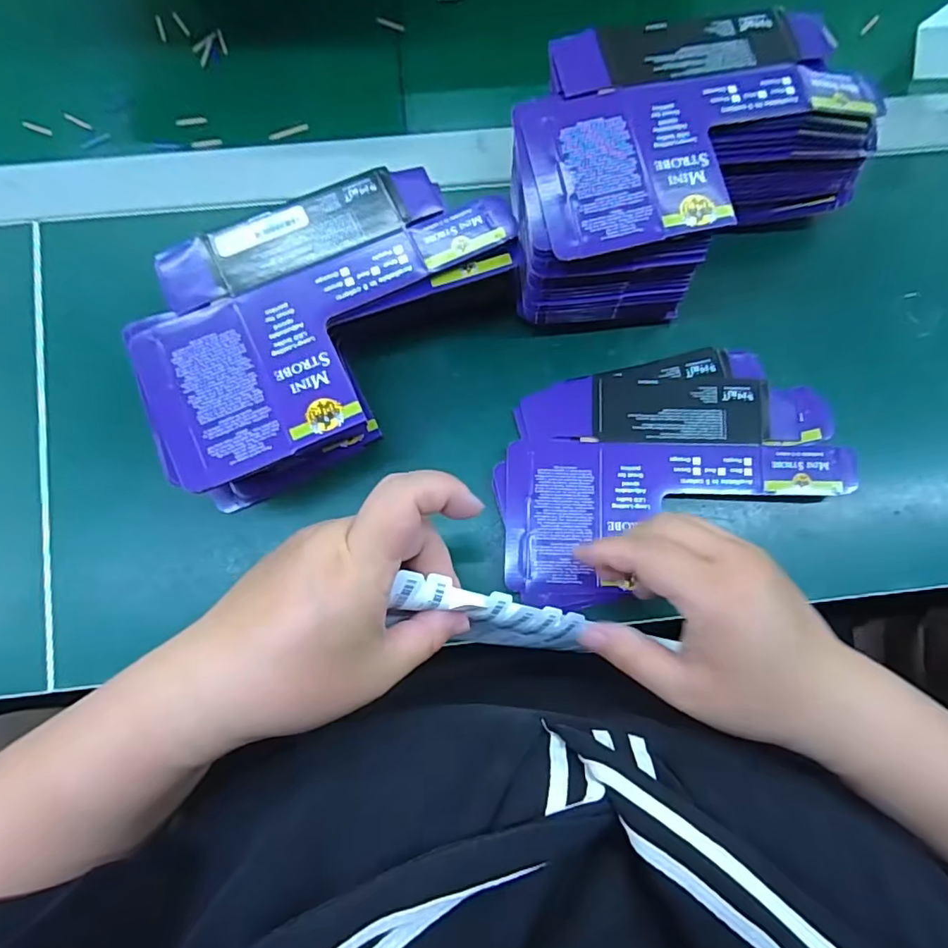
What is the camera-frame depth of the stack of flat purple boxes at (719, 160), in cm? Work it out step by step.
Edges: (512, 143), (877, 143)
Actual size across the line of sight ≈ 22.1 cm
Size in pixels = 877 - 512 = 365 px
Focal length ≈ 540 px
Distance from the camera = focal length × actual size / size in pixels = 540 × 22.1 / 365 = 32.7 cm
